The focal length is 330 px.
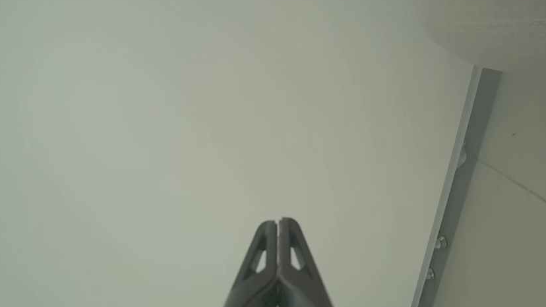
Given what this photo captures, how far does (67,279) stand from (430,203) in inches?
37.55

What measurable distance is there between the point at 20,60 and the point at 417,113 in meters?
0.81

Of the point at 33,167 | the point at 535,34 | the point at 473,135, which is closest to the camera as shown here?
the point at 535,34

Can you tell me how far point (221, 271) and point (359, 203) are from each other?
0.40 meters

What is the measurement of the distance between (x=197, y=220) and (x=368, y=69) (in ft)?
1.68

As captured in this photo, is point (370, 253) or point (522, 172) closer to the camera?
point (522, 172)

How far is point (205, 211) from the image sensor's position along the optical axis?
2.509ft

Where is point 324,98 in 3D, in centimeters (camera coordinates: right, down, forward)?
(10.8, -11.4, 70.3)

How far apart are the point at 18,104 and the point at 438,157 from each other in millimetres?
916

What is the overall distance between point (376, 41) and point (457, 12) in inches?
15.29

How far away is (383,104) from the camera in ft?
2.34

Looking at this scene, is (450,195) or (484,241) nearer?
(484,241)

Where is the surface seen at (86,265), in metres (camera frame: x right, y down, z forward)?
(-0.478, 0.285, 0.793)

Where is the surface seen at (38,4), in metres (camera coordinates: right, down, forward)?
(-0.431, -0.272, 0.627)

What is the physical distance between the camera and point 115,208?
2.466 feet

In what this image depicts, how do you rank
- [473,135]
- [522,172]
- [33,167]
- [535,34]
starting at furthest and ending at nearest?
[473,135]
[33,167]
[522,172]
[535,34]

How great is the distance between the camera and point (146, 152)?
718 mm

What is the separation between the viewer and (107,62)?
26.15 inches

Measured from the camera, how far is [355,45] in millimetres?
676

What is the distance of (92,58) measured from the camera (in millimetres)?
660

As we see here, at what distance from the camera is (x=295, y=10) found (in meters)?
0.66

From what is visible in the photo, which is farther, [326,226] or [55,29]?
[326,226]

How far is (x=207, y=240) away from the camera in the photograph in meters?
0.79
